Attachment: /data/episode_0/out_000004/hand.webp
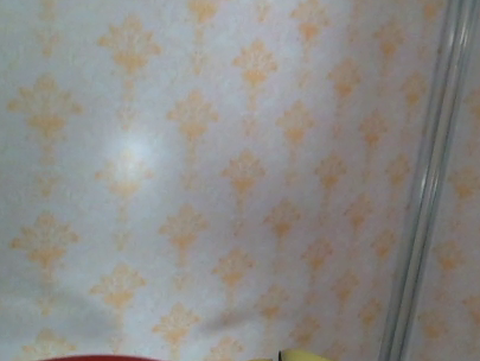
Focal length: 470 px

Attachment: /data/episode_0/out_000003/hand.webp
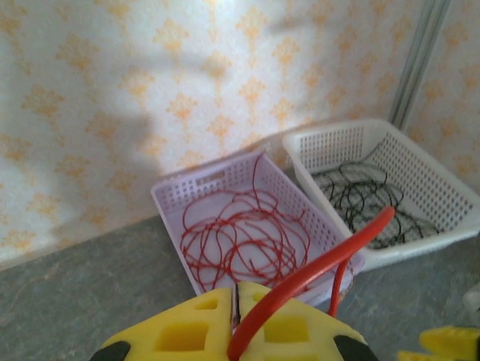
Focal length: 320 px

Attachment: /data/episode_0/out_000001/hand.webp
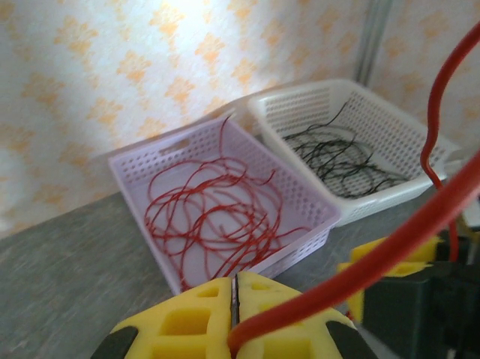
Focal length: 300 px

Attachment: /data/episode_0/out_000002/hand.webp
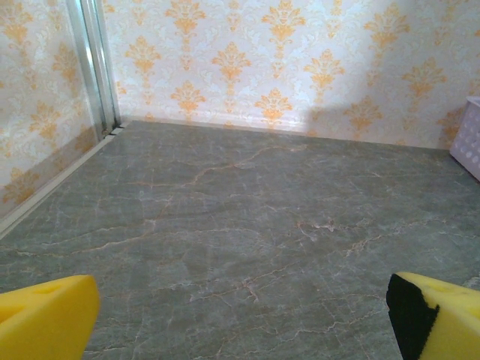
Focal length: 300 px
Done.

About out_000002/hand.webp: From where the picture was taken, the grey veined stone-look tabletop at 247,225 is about 28.9 centimetres away.
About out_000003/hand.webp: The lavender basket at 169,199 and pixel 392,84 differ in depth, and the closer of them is the lavender basket at 169,199.
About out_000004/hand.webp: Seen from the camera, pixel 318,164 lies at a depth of 61.4 centimetres.
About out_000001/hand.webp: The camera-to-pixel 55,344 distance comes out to 38.7 centimetres.
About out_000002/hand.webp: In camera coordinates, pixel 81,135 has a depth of 48.2 centimetres.
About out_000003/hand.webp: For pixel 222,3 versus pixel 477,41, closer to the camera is pixel 222,3.
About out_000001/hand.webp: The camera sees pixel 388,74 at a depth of 72.4 centimetres.
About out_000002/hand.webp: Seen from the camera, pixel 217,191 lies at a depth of 33.5 centimetres.
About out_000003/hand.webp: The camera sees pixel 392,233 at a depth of 62.2 centimetres.
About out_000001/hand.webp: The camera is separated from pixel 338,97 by 69.1 centimetres.
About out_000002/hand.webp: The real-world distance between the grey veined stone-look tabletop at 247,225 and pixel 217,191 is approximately 6.5 centimetres.
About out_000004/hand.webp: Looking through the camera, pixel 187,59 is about 48.3 centimetres away.
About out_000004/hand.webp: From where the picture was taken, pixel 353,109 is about 62.6 centimetres away.
